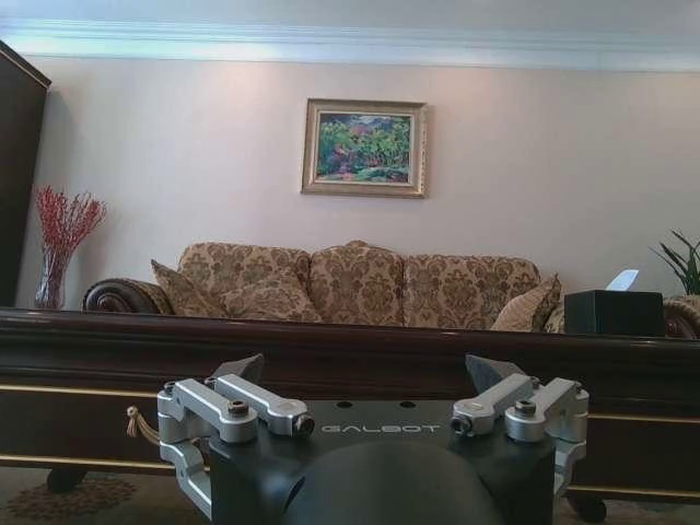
Input: What depth does the camera see the table located at 351,351 at? Tell me briefly.
Output: 0.55 m, roughly.
Input: How far is the table located at 351,351 to the point at 382,226? Tell me briefly.
Output: About 2.21 m.
Input: Find the depth of the point at 131,183. Tell me briefly.
Output: Looks like 2.80 m.
